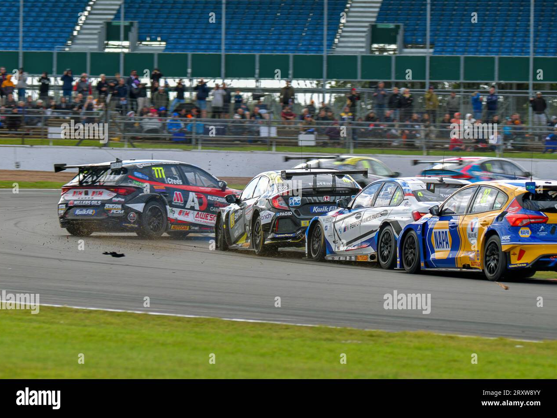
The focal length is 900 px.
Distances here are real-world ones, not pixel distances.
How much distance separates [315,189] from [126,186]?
4.33 metres

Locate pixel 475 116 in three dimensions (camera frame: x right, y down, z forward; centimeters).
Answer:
(657, -306, 2992)

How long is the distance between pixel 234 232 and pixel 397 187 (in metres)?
3.87

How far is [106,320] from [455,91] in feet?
84.7

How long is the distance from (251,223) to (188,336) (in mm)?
7851

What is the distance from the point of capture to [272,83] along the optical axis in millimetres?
35594

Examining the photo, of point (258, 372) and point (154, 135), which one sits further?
point (154, 135)

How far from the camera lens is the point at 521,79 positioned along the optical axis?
114 feet

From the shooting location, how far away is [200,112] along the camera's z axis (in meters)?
31.9

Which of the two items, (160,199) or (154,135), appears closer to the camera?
(160,199)

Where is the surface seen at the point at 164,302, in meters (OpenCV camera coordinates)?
(-1.27, 1.04, 10.01)

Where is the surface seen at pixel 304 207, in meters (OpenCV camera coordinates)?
(0.44, -0.03, 15.07)

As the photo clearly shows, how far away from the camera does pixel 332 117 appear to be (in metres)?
31.3

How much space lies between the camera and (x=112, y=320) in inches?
345

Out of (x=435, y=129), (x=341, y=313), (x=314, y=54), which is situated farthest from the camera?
(x=314, y=54)

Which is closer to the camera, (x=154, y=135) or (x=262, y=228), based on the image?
(x=262, y=228)

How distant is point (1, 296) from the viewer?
10226 millimetres

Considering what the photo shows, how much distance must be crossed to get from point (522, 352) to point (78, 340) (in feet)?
12.1

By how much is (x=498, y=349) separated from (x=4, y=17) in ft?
129

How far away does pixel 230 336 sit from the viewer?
26.0 feet

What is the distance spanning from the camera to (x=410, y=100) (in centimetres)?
3058

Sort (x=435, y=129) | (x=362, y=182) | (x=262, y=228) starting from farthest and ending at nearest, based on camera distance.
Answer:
1. (x=435, y=129)
2. (x=362, y=182)
3. (x=262, y=228)

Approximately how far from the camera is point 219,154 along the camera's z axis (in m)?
30.8
